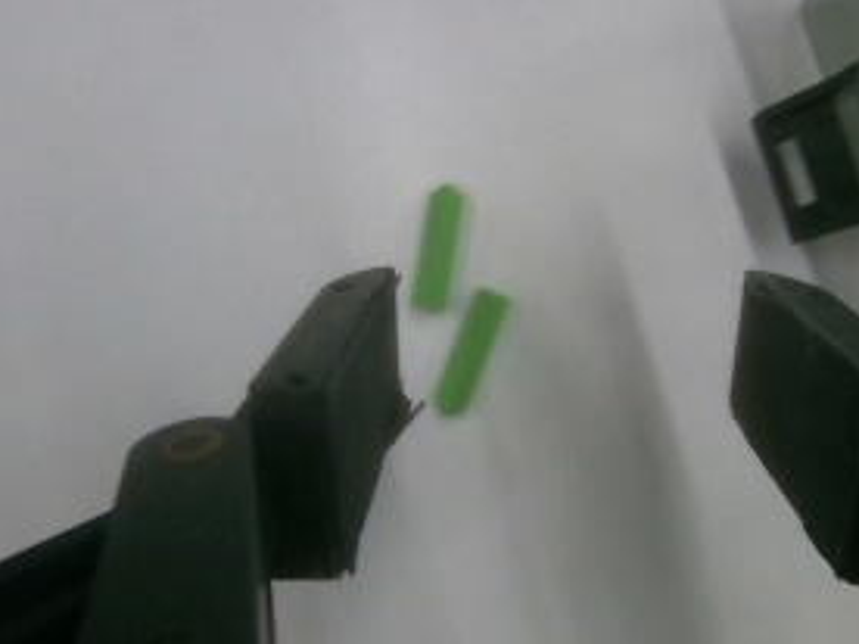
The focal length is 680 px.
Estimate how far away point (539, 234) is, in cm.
13.7
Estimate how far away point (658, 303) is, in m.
0.136
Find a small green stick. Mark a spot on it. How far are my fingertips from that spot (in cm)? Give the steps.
Where the fingertips would meet: at (559, 310), depth ≈ 11.2 cm
Small green stick: at (487, 312), depth ≈ 13.4 cm
Ahead = object depth − fingertip depth = 13.4 − 11.2 = 2.2 cm
Right of the fingertips ≈ -1.3 cm
Down from the fingertips ≈ 0.2 cm
Distance = √(ahead² + right² + down²) = √(2.2² + (-1.3)² + 0.2²) = 2.6 cm
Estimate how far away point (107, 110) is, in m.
0.139
